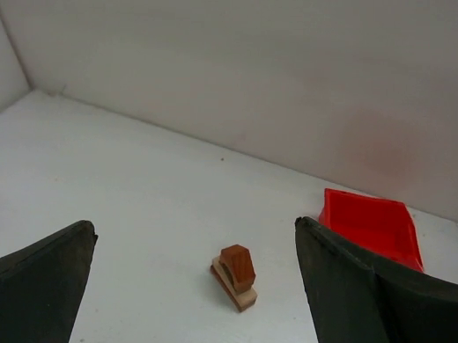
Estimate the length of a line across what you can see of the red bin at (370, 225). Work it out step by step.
Real span ≈ 17.1 cm
Edge pixels: (324, 201), (418, 240)
Span in pixels = √((418 − 324)² + (240 − 201)²) = 102 px
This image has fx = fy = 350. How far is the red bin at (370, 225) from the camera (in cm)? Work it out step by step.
Distance from the camera = focal length × real span / span in pixels = 350 × 17.1 / 102 = 58.7 cm
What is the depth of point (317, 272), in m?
0.118
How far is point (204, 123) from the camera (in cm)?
78.6
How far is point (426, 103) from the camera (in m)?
0.566
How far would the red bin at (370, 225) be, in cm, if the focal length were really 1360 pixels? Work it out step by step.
Distance from the camera = focal length × real span / span in pixels = 1360 × 17.1 / 102 = 228.0 cm
